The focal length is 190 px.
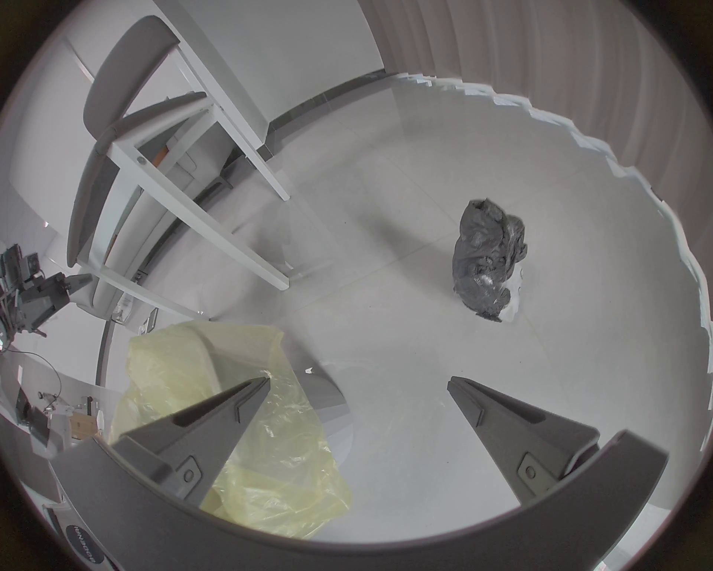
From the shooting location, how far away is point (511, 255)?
0.501 ft

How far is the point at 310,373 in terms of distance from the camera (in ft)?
1.133

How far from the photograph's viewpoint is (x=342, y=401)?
0.969ft

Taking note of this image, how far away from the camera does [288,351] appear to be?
1.275 feet

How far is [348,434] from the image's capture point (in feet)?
0.858

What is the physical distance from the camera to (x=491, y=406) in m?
0.055

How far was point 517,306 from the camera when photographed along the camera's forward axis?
0.757 ft

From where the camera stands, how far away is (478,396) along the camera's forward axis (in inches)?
2.53

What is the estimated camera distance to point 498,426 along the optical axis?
51mm
